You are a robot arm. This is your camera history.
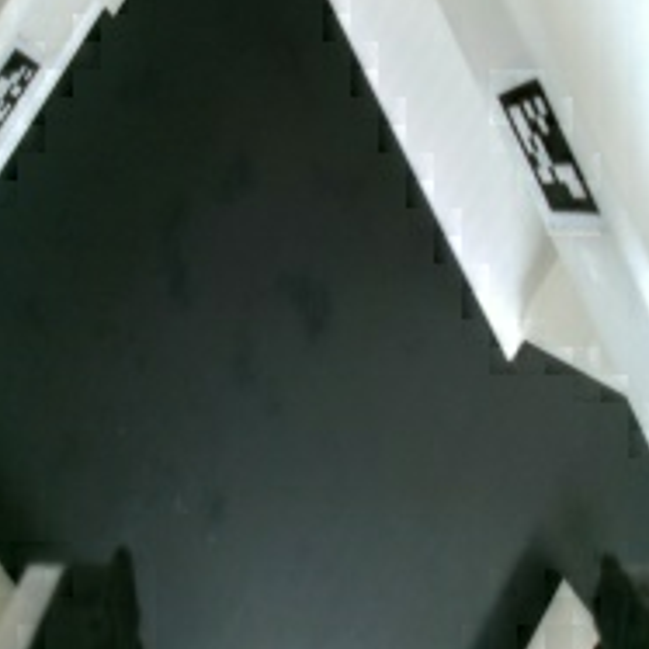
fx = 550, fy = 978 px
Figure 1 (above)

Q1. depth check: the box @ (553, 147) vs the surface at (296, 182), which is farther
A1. the surface at (296, 182)

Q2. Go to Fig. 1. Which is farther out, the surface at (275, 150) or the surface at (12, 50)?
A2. the surface at (275, 150)

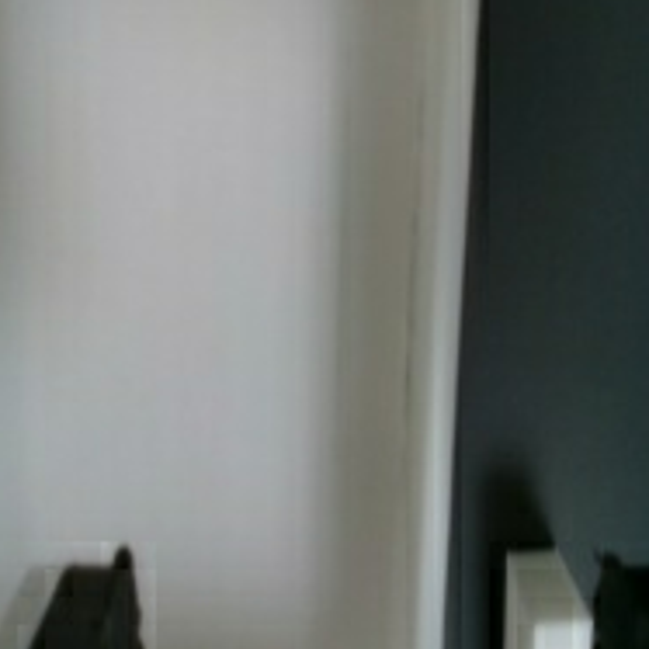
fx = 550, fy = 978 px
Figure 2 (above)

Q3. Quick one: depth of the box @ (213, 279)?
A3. approximately 8.1 inches

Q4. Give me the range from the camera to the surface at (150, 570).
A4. approximately 8.7 inches

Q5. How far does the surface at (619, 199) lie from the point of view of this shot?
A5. approximately 8.1 inches

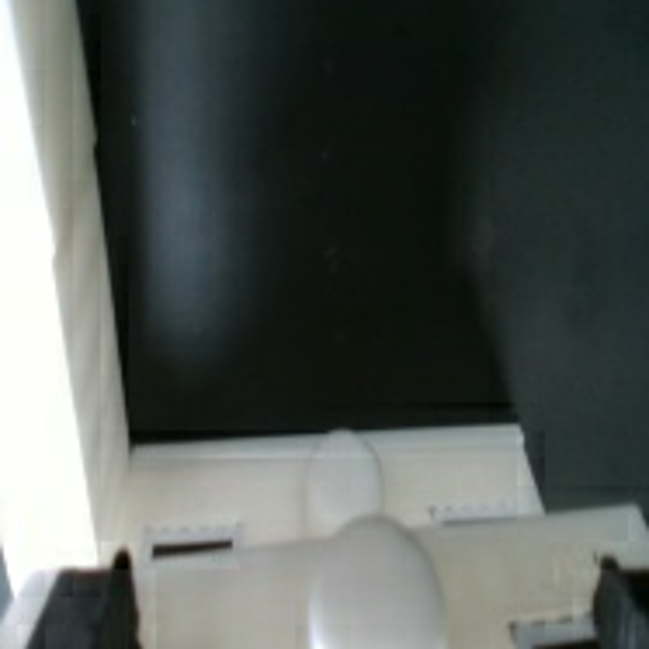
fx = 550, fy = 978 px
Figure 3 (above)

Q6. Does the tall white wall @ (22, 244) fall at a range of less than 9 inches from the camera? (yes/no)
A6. yes

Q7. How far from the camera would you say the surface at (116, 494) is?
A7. approximately 5.6 inches

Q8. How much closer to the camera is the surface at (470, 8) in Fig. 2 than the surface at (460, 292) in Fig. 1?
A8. 1.3 inches

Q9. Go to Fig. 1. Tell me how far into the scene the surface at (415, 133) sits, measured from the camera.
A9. approximately 8.7 inches

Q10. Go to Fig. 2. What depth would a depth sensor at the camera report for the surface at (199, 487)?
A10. approximately 8.6 inches

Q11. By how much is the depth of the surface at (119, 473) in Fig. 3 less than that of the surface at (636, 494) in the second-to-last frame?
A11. 3.0 inches

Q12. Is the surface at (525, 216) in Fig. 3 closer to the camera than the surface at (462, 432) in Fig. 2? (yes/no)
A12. yes

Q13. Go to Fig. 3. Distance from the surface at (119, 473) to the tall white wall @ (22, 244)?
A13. approximately 2.1 inches

